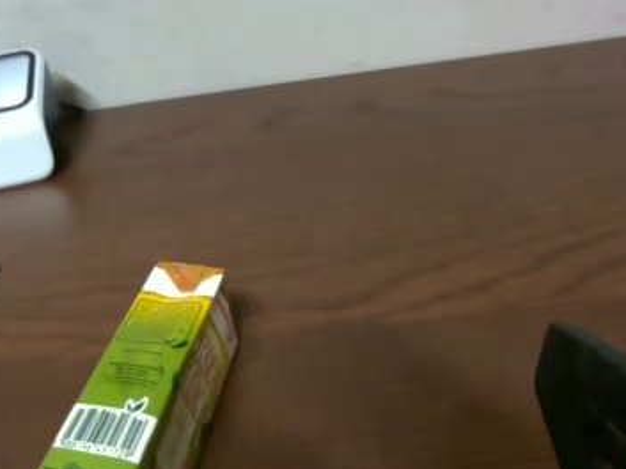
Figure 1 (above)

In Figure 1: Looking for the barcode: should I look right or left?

Left.

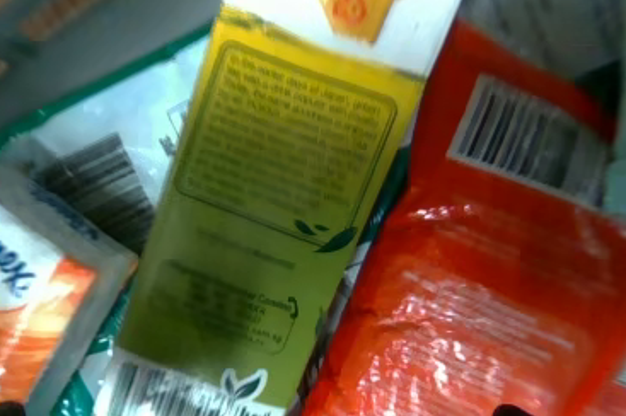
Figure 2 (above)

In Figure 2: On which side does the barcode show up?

Right.

